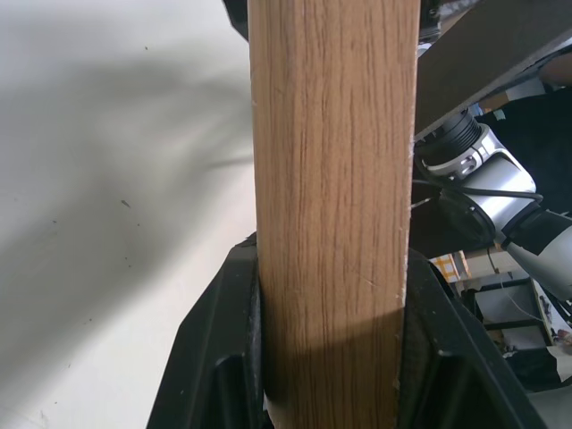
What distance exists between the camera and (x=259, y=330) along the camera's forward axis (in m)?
0.075

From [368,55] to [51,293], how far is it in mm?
185

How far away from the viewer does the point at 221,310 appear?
67 mm

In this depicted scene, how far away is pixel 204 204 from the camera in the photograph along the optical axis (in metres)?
0.272

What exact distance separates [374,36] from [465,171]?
0.270 m

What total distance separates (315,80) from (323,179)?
19 mm

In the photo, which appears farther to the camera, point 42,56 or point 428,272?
point 42,56

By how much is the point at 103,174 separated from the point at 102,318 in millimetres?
84

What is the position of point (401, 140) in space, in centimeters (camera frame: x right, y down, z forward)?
(2.2, -1.5, 6.9)

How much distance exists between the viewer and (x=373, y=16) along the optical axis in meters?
0.065

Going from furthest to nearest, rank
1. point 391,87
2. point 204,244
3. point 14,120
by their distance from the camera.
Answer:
1. point 204,244
2. point 14,120
3. point 391,87

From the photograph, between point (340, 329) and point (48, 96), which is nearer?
point (340, 329)

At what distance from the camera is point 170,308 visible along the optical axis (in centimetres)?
22.6

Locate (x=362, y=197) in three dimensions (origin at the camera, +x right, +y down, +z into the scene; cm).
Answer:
(1.5, -0.4, 6.9)

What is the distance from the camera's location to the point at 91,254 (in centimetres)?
19.6

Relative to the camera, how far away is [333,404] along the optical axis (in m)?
0.075

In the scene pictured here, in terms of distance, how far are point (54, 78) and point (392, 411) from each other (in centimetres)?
23.8

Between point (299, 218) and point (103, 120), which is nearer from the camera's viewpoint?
point (299, 218)

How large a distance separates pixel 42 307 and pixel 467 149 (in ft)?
1.009

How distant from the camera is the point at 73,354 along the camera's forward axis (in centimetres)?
17.7

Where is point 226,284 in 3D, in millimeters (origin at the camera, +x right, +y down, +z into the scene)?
(-12, 14, 74)

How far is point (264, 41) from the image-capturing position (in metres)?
0.069

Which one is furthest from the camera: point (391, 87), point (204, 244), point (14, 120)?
point (204, 244)
